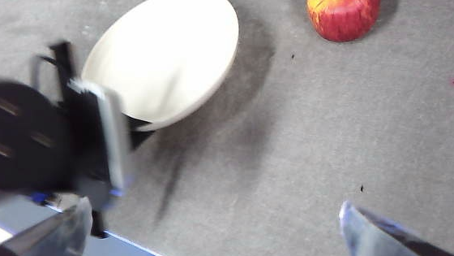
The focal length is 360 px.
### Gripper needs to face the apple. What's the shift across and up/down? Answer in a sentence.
The offset is 117 mm to the right and 69 mm up.

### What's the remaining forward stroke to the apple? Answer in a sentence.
The apple is 253 mm ahead.

